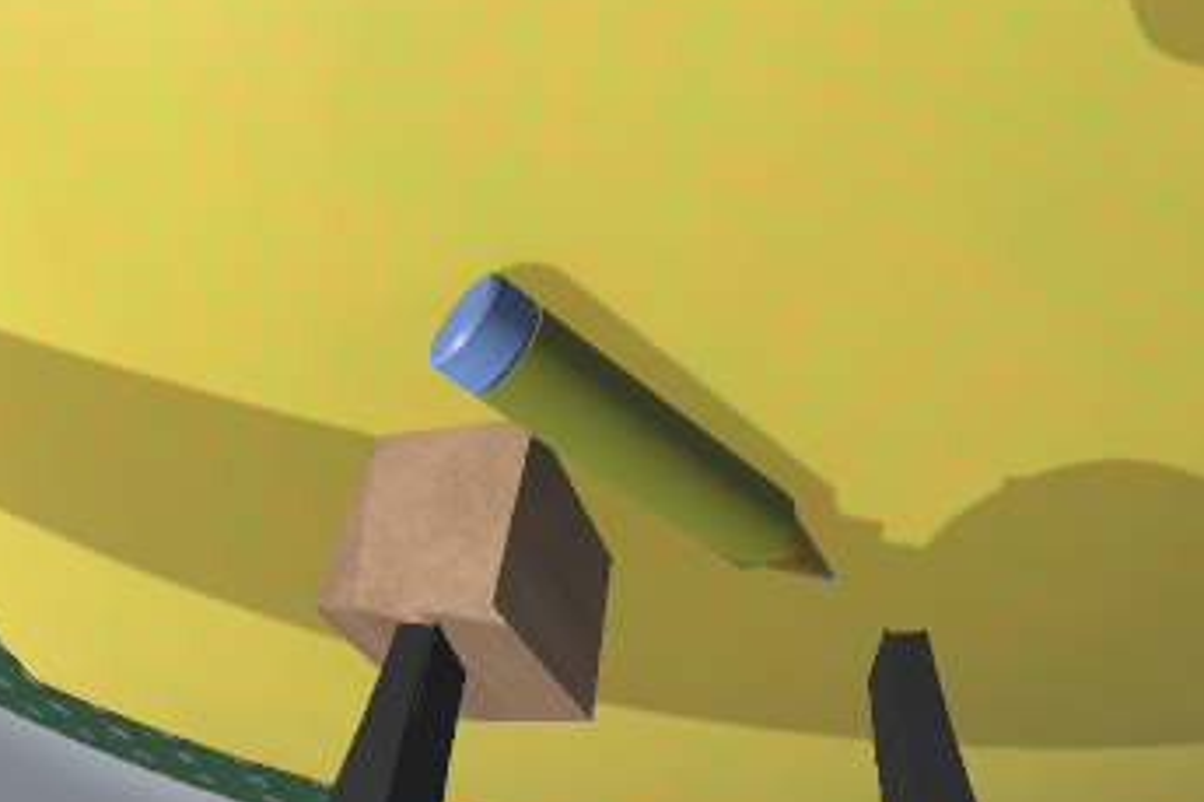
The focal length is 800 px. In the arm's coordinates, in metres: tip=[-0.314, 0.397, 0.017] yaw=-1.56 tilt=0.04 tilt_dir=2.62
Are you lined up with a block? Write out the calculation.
Block: pixel (477, 569)
Going straight down, the gripper lands at: (670, 525)
Error right in the image ≈ -0.027 m
Error up in the image ≈ 0.010 m, after correcting for the viewing angle (in raw pixels, the point is below the landing spot)
Image right, in the arm's axes = (cos(yaw), sin(yaw)) = (cos(-1.56), sin(-1.56)) = (0.011, -1.000)
Image up, in the arm's axes = (-sin(yaw), cos(yaw)) = (1.000, 0.011)
Move = error right × image right + error up × image up = -0.027 × (0.011, -1.000) + 0.010 × (1.000, 0.011) = (0.010, 0.027) m
New position = tip + move = (-0.314, 0.397) + (0.010, 0.027) = (-0.304, 0.424) m
Distance to move = √(0.010² + 0.027²) = 0.029 m
Lined up (within 0.02 m)? 0.029 ≥ 0.02, so no
